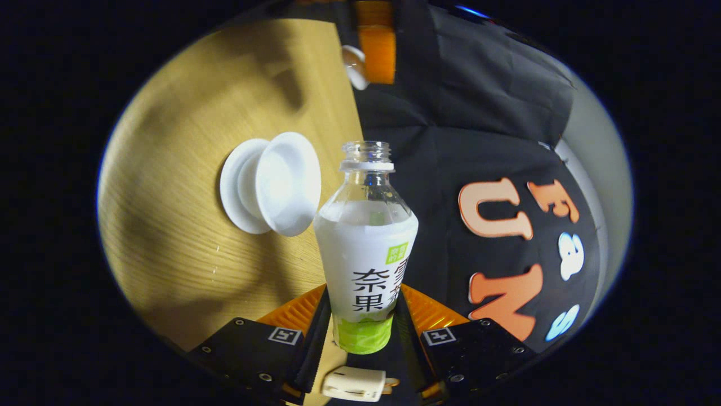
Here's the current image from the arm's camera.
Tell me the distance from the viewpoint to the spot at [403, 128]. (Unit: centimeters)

68.6 centimeters or so.

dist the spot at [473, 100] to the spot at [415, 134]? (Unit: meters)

approx 0.409 meters

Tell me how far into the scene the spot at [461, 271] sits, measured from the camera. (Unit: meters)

The camera is 0.442 meters from the spot at [461, 271].

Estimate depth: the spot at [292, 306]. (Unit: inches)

3.8 inches.

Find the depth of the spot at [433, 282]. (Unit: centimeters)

The camera is 45.0 centimeters from the spot at [433, 282].

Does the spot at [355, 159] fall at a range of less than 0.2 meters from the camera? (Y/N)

Y

